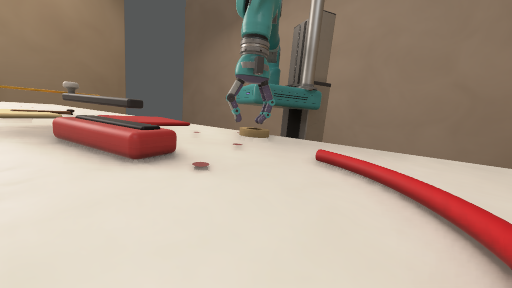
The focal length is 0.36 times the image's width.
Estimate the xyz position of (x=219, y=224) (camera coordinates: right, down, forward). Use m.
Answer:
(-0.018, 0.040, 0.098)

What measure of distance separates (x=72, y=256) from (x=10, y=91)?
220.7 centimetres

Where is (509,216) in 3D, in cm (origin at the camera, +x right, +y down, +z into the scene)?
(17.8, 5.1, 13.9)

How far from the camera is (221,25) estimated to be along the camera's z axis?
2.42m

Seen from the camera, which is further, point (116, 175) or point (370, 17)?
point (370, 17)

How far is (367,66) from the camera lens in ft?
5.98

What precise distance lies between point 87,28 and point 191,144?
7.465 ft

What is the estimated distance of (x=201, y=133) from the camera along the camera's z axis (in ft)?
1.38

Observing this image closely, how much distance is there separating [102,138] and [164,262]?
0.599 feet

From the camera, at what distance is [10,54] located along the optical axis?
4.581 ft

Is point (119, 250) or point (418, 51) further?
point (418, 51)

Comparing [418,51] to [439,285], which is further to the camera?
[418,51]

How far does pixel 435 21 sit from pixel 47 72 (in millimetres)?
3126

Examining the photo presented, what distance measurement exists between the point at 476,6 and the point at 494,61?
1.423 feet

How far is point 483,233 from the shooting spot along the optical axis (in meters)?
0.10

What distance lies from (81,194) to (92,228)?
0.04m

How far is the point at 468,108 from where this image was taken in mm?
1563

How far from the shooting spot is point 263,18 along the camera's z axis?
37.5 cm

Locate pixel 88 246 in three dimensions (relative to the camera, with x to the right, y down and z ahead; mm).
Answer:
(-64, 39, 76)

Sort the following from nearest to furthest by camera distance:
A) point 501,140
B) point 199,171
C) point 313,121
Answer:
1. point 199,171
2. point 313,121
3. point 501,140

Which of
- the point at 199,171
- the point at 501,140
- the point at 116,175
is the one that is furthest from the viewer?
the point at 501,140

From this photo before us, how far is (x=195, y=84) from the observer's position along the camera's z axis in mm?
2691

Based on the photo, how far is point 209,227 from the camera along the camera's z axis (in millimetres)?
95
